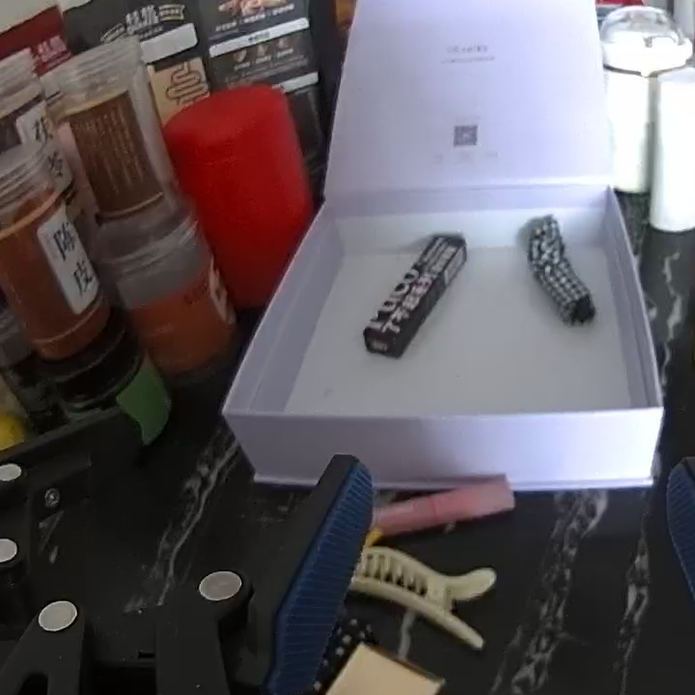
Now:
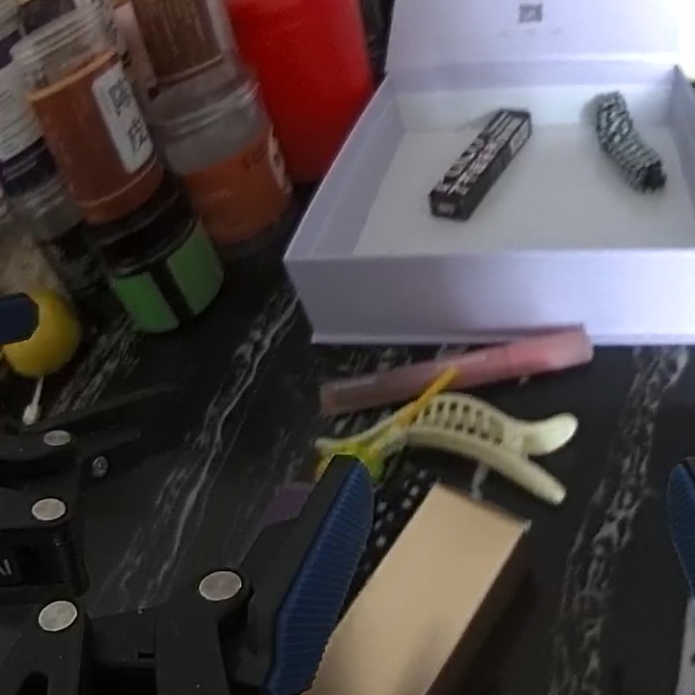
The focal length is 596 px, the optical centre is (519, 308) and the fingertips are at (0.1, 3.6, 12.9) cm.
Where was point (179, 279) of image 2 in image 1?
[129, 411]
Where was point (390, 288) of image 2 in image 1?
[323, 438]
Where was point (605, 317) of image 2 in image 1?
[527, 466]
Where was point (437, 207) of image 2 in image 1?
[371, 344]
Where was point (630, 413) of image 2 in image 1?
[550, 559]
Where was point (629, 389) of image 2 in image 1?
[550, 535]
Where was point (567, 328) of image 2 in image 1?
[489, 478]
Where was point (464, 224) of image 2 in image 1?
[397, 361]
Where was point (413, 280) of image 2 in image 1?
[344, 434]
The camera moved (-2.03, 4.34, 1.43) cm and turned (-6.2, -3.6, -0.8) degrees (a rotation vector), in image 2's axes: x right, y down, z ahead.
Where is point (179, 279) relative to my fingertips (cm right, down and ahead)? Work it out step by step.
Same point in image 1: (129, 411)
Lens distortion: too large to triangulate
Depth by eye ≈ 30.3 cm
Right of the camera ≈ -19.6 cm
Down from the camera ≈ -1.7 cm
Offset = (right, down, depth) - fingertips = (-19.6, -1.7, 30.3) - (0.1, 3.6, 12.9) = (-19.7, -5.3, 17.4) cm
If I closed now, would that point be between the fingertips? no
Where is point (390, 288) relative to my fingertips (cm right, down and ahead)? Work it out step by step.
Same point in image 1: (323, 438)
Lens distortion: too large to triangulate
Depth by eye ≈ 27.6 cm
Right of the camera = (x - centre x) * depth / focal length = (390 - 519) * 27.6 / 596 = -6.0 cm
Down from the camera = (y - centre y) * depth / focal length = (288 - 308) * 27.6 / 596 = -0.9 cm
Offset = (right, down, depth) - fingertips = (-6.0, -0.9, 27.6) - (0.1, 3.6, 12.9) = (-6.1, -4.5, 14.7) cm
If I closed now, would that point be between the fingertips? no
